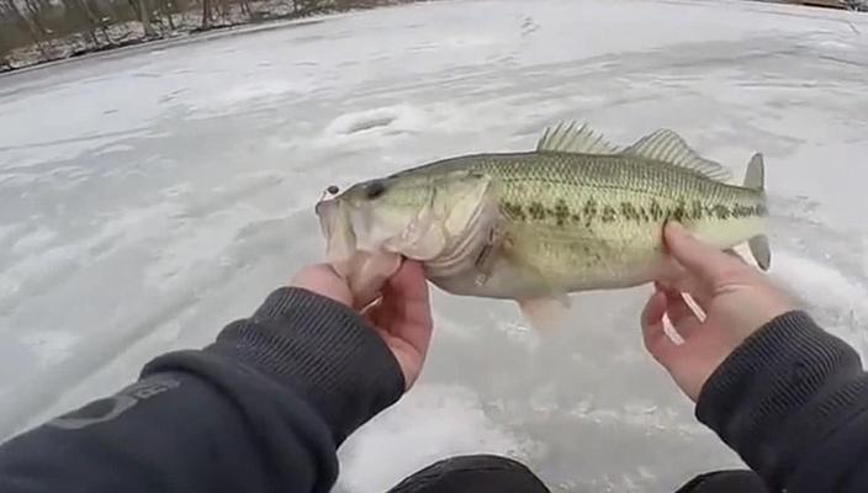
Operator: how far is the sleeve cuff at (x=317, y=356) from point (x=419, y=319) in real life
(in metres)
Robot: 0.112 m
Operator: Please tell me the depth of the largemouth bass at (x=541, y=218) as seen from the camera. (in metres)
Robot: The camera is 1.027 m from the largemouth bass at (x=541, y=218).
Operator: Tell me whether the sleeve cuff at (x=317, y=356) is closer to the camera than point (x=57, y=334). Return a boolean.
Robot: True
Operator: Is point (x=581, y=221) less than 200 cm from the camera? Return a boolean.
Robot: True
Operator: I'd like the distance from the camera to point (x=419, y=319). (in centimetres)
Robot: It's roughly 102.7 cm from the lens.
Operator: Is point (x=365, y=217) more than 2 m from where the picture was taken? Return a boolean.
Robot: False
